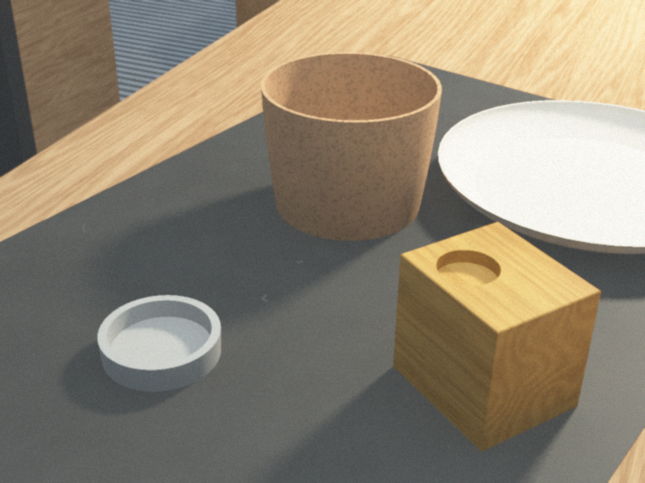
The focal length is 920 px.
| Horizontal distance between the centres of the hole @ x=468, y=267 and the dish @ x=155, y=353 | 0.140 metres |
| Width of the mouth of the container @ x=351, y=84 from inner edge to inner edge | 0.099 metres |
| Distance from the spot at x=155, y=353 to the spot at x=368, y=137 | 0.159 metres |
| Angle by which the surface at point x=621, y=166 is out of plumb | 90 degrees |
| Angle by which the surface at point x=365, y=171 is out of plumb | 5 degrees |
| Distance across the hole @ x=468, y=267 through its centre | 0.028 metres |
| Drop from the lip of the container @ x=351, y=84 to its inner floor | 0.072 metres |
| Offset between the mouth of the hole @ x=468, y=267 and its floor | 0.007 metres |
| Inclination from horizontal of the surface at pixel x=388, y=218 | 83 degrees |
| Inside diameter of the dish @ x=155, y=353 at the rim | 0.049 metres |
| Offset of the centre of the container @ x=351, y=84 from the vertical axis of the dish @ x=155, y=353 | 0.174 metres |
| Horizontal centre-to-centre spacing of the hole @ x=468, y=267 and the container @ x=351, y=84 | 0.172 metres |
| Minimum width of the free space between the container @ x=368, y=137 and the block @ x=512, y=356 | 0.092 metres |
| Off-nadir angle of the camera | 58 degrees |
